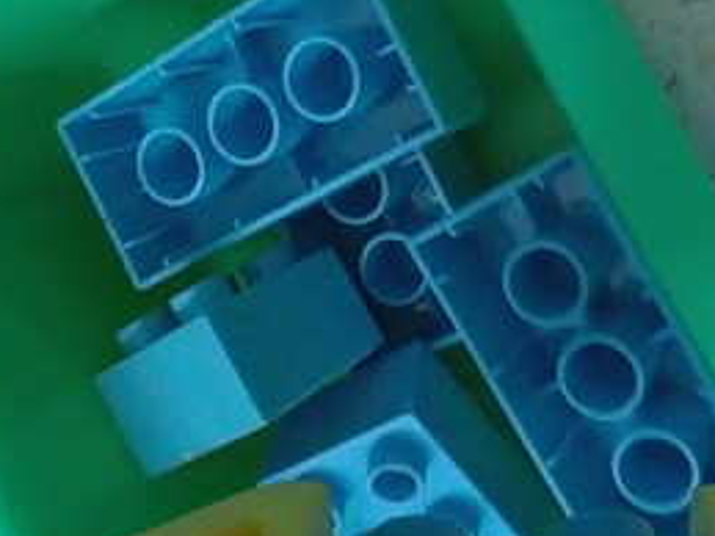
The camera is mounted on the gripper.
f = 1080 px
shallower of pixel <636, 332> and pixel <142, 465>:
pixel <636, 332>
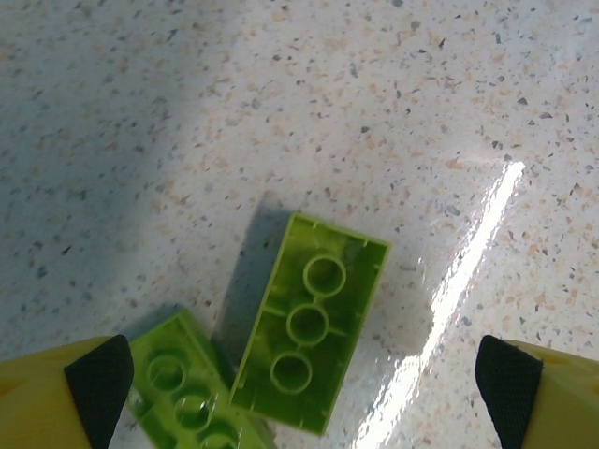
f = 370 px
shallower of pixel <78, 403> and pixel <524, 80>:
pixel <78, 403>
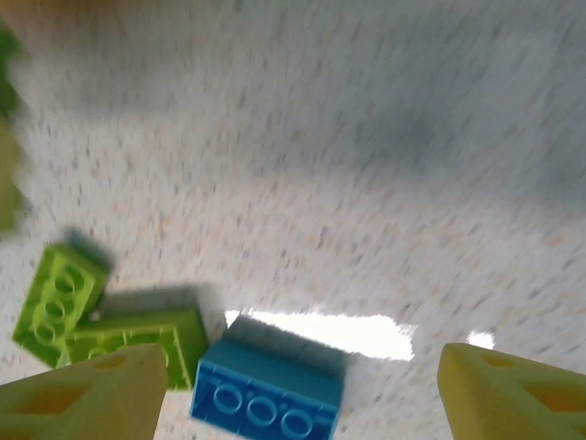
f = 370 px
shallower of pixel <517, 267> and pixel <47, 152>:
pixel <517, 267>
